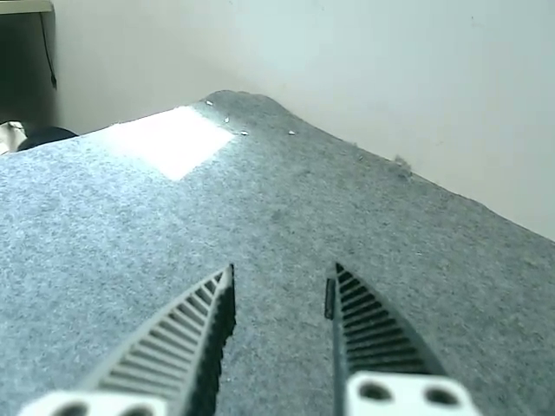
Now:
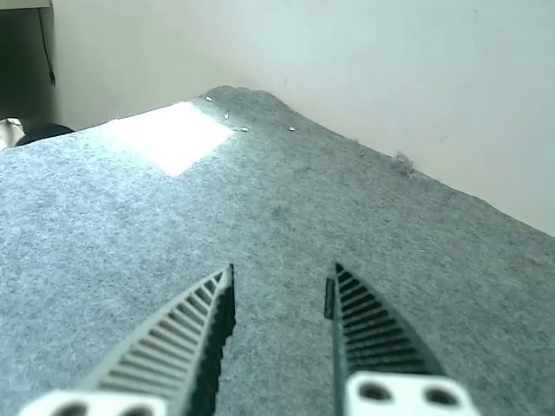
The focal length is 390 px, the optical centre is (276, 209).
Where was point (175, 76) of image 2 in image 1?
[176, 80]
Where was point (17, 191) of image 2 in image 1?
[21, 196]
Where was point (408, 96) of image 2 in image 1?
[405, 101]
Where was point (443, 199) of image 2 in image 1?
[441, 203]
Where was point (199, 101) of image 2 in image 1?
[199, 106]
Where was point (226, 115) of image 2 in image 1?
[227, 119]
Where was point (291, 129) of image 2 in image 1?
[291, 133]
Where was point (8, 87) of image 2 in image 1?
[9, 91]
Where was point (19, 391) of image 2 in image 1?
[24, 392]
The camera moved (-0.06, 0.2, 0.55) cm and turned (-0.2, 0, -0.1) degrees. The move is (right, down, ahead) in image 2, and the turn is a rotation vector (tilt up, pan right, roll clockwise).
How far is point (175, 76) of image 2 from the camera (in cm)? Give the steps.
Same point in image 1: (176, 80)
Lens distortion: small
Without the rotation = (176, 80) rotated by (0.2, 0, 0.1) degrees = (176, 78)
Disparity in y = 78 - 76 = 2 px, too small to triangulate
Estimated depth ≈ 72.5 cm
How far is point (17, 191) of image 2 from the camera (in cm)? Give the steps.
Same point in image 1: (21, 196)
Lens distortion: small
Without the rotation = (21, 196) rotated by (0.2, 0, 0.1) degrees = (21, 194)
Disparity in x = 21 - 17 = 4 px, too small to triangulate
Estimated depth ≈ 35.6 cm
